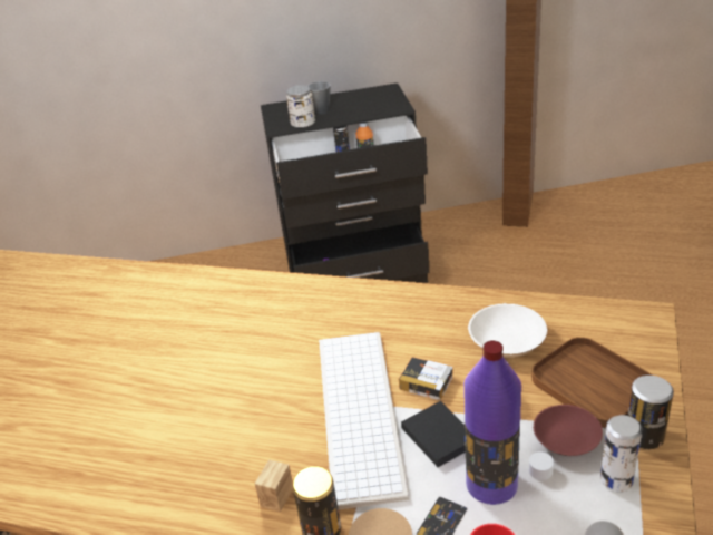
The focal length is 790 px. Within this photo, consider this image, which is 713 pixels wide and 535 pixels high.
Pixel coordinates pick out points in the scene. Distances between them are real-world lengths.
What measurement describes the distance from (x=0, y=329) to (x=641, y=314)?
144.3 centimetres

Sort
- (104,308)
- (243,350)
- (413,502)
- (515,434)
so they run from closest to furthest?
(515,434), (413,502), (243,350), (104,308)

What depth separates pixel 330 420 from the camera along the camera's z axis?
4.887ft

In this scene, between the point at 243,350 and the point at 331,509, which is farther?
the point at 243,350

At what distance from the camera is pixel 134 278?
1.97 m

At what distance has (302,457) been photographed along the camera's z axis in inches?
56.78

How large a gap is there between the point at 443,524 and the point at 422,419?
8.57 inches

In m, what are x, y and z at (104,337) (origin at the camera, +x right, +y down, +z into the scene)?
(-0.569, 0.157, 1.784)

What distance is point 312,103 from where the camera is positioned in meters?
2.83

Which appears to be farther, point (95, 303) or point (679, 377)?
point (95, 303)

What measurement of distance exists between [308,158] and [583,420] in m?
1.51

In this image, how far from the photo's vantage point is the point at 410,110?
2877 mm

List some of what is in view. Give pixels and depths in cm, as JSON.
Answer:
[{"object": "box", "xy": [437, 433], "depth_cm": 143.1}, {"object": "bowl", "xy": [508, 328], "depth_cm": 167.3}, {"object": "block", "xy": [274, 485], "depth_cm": 131.9}, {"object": "cap", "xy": [540, 466], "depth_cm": 134.2}]

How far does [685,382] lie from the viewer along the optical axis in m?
2.71

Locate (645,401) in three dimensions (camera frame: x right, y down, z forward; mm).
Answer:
(482, 224, 1318)

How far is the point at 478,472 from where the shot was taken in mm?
1285

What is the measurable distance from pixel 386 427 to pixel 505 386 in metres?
0.34

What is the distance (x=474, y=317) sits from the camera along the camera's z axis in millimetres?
1657
